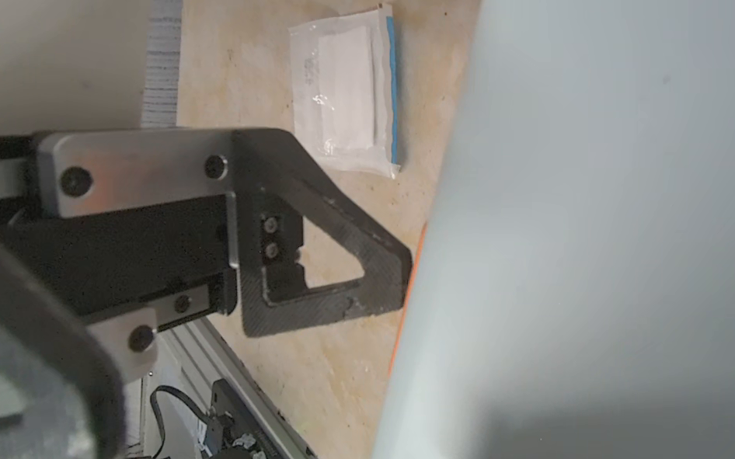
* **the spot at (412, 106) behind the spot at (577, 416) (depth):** 23.9 cm
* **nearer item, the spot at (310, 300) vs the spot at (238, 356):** the spot at (310, 300)
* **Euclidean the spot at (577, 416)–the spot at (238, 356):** 50.7 cm
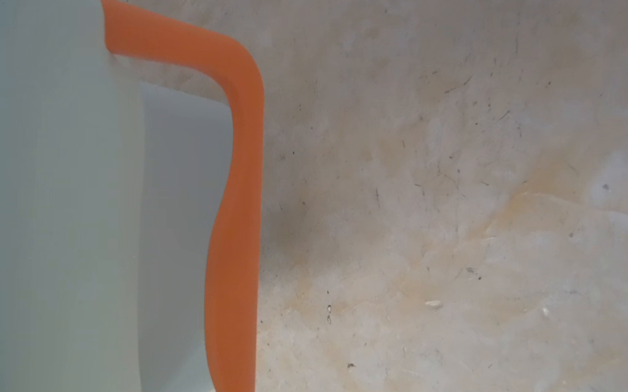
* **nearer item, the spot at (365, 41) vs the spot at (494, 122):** the spot at (494, 122)
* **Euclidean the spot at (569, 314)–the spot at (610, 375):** 2.8 cm
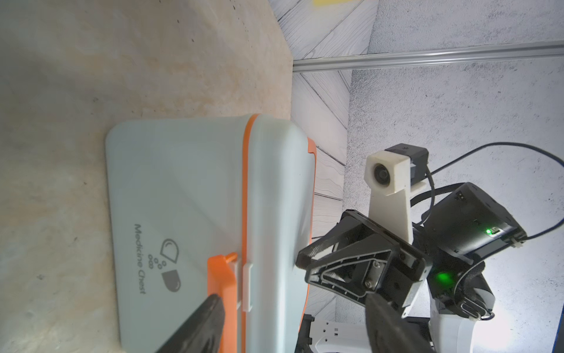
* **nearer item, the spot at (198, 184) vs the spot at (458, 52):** the spot at (198, 184)
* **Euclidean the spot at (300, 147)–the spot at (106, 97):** 16.1 cm
